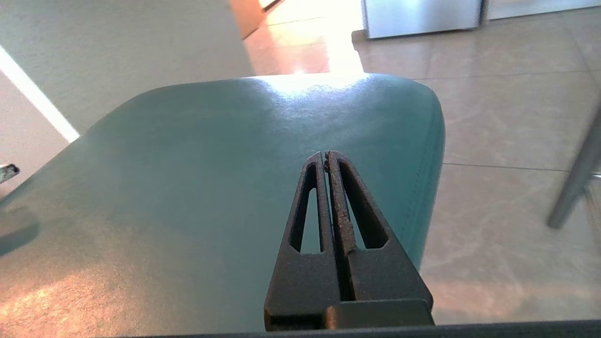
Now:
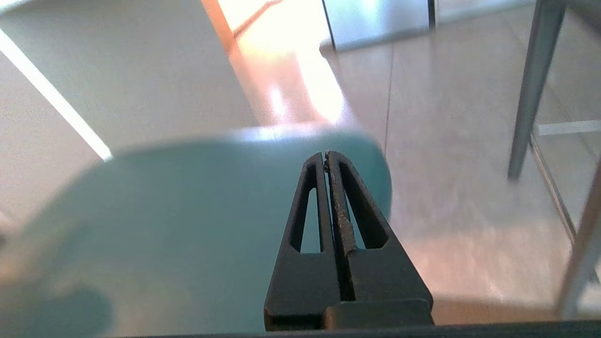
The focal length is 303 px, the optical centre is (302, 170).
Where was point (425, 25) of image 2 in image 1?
[471, 26]
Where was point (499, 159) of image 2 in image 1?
[538, 198]
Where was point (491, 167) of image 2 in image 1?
[528, 207]
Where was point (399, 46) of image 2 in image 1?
[439, 43]
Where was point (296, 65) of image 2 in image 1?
[323, 51]
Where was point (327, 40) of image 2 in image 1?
[361, 30]
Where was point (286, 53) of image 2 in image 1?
[315, 36]
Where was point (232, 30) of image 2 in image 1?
[262, 3]
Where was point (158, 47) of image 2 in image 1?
[157, 21]
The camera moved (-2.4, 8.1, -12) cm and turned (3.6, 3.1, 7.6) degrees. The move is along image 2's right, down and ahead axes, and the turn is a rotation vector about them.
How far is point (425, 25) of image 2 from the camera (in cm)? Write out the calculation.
Same point in image 1: (471, 26)
Lens distortion: small
With the camera's turn undone = (471, 26) rotated by (-3.6, -3.1, -7.6) degrees = (428, 33)
Shift in y = 33 - 25 = 8 px, too small to triangulate
Estimated depth: about 192.4 cm
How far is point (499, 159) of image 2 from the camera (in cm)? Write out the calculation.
Same point in image 1: (538, 198)
Lens distortion: small
With the camera's turn undone = (538, 198) rotated by (-3.6, -3.1, -7.6) degrees = (516, 186)
Shift in y = 186 - 159 = 27 px
Pixels from centre = 186 - 170 = 16 px
Depth = (focal length * move down - pixels from centre * move ahead) / shift = (303 * 8.1 - 16 * (-12)) / 27 = (2454.3 - (-192)) / 27 = 2646.3 / 27 = 98.0 cm
